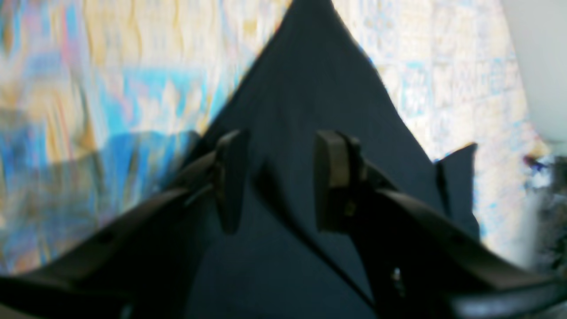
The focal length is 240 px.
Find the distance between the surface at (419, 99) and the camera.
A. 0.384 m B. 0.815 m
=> A
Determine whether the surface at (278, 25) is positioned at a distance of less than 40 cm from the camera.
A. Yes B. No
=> A
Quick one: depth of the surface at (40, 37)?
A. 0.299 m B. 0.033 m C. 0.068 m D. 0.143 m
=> D
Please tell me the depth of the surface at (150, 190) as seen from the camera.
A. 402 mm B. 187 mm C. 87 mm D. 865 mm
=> B
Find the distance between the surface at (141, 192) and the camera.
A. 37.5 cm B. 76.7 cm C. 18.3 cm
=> C
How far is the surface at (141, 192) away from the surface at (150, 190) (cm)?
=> 0.7 cm
